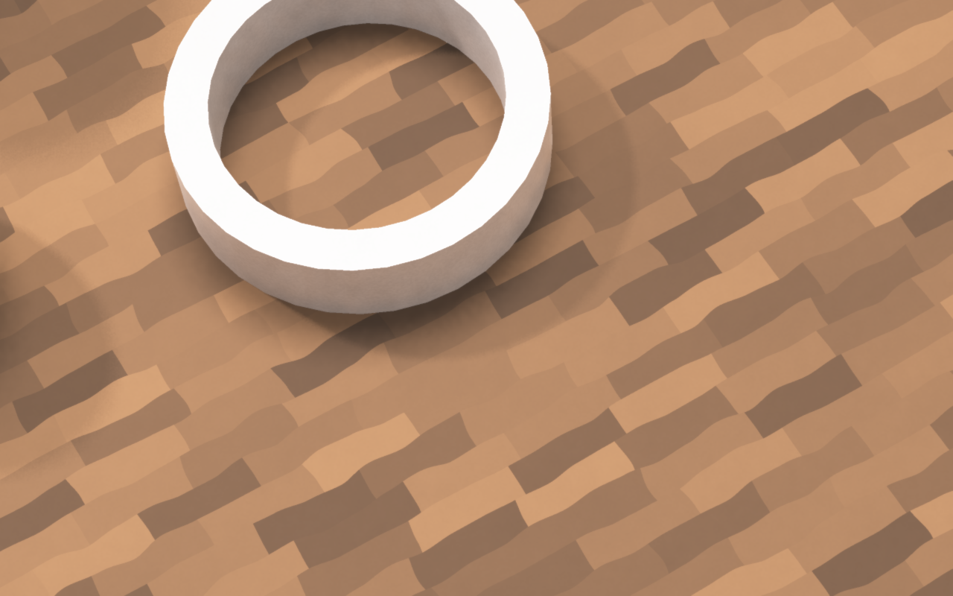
In camera coordinates, the spot at pixel (677, 546) has a depth of 63.1 cm.
The depth at the spot at pixel (39, 130) is 69.3 cm.
In this image, the depth of the spot at pixel (721, 152) is roughly 68.0 cm.
The distance between the lens and the spot at pixel (408, 293) is 65.7 cm.
